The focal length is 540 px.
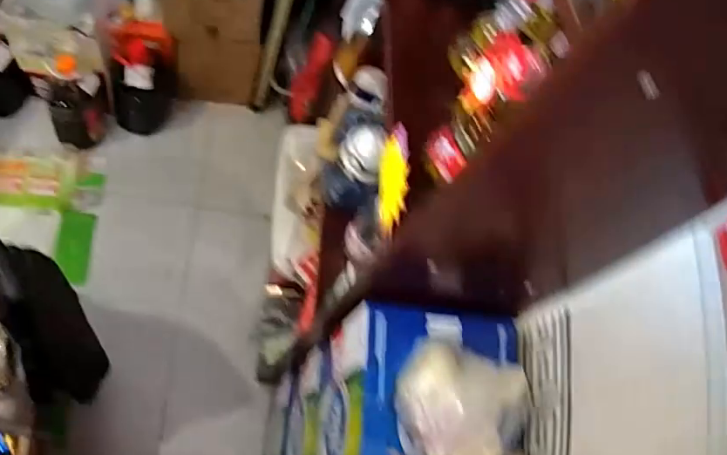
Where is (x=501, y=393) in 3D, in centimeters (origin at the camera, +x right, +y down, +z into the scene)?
(16.3, 18.0, 57.4)

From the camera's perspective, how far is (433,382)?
1.871 ft

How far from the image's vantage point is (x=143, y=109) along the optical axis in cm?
140.1

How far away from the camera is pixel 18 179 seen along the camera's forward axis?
131.5 cm

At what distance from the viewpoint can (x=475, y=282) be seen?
0.697m

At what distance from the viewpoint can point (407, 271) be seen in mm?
678

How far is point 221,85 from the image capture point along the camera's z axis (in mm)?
1567

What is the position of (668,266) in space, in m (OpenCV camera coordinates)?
(0.311, 0.028, 0.474)

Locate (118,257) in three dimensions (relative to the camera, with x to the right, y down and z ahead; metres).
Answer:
(-0.662, 0.073, 1.343)

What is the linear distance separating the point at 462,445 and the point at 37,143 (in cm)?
146.0

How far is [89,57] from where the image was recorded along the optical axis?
1.201 m

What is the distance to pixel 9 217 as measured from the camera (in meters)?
1.278

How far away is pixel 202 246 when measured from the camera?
4.598 feet
